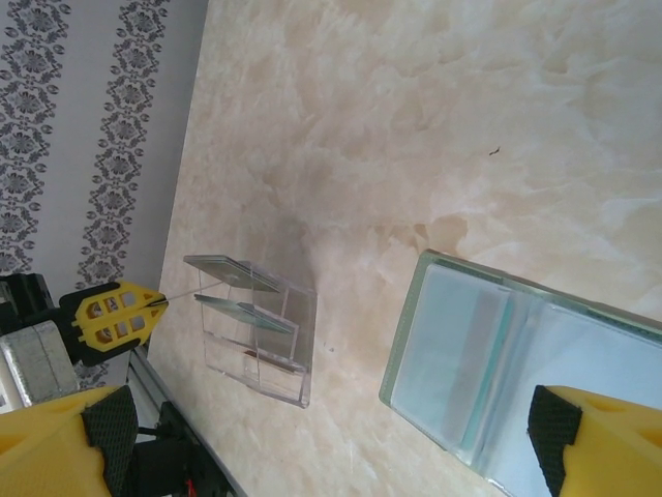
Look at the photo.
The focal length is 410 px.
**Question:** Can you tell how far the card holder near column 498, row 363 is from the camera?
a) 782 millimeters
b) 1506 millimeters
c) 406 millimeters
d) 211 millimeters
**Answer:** d

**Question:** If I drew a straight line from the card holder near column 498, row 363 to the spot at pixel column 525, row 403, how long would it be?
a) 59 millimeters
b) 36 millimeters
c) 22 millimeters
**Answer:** c

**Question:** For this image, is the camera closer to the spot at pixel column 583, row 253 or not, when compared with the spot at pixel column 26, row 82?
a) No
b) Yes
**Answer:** b

